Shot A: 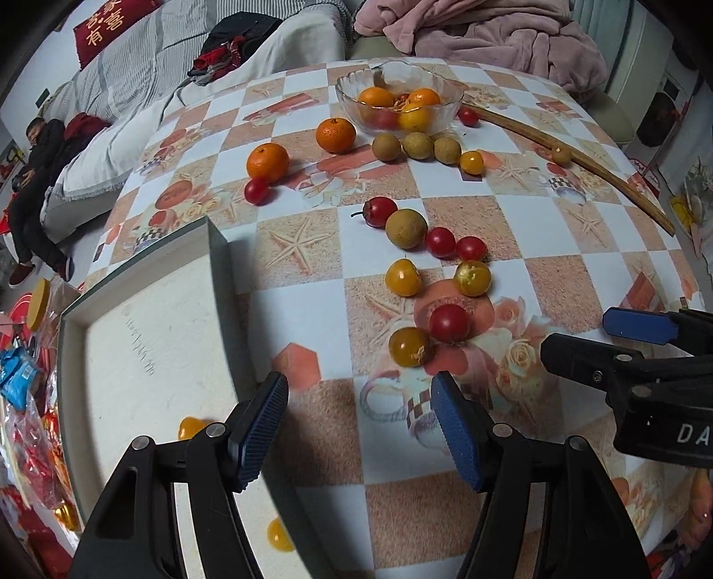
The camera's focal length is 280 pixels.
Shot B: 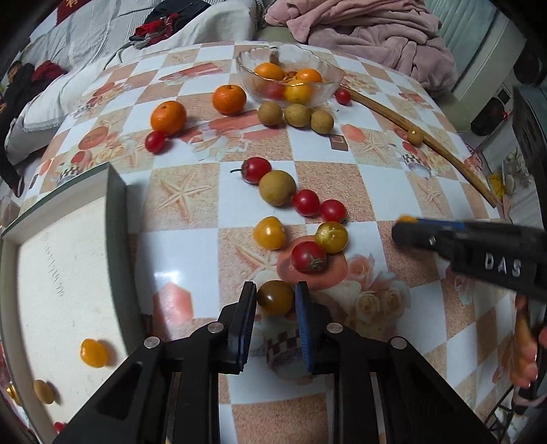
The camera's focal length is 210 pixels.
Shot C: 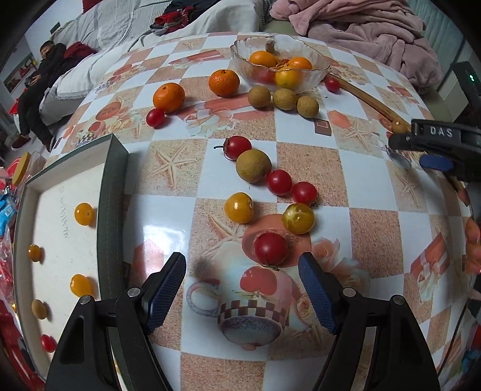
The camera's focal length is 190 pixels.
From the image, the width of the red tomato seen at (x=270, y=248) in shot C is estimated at 2.4 cm.
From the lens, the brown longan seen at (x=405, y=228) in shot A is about 16.4 cm away.
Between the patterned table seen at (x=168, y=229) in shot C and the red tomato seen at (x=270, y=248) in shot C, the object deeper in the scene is the patterned table.
